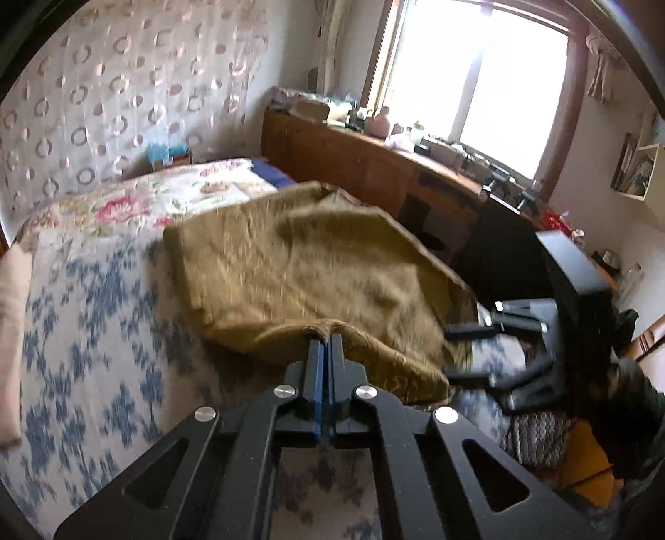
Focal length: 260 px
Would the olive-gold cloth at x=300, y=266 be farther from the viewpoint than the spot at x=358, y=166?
no

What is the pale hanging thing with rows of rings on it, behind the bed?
It looks like a pale curtain or drape with a pattern of rings.

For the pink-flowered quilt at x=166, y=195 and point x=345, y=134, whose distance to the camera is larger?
point x=345, y=134

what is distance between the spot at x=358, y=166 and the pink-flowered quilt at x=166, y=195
roughly 108.6 centimeters

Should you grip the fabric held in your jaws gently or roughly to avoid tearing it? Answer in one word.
Gently

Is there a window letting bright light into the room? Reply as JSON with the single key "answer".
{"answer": "yes"}

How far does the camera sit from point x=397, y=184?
roughly 132.6 centimeters

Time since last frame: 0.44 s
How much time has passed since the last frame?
It has been 0.44 s since the last frame.

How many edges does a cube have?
Twelve edges

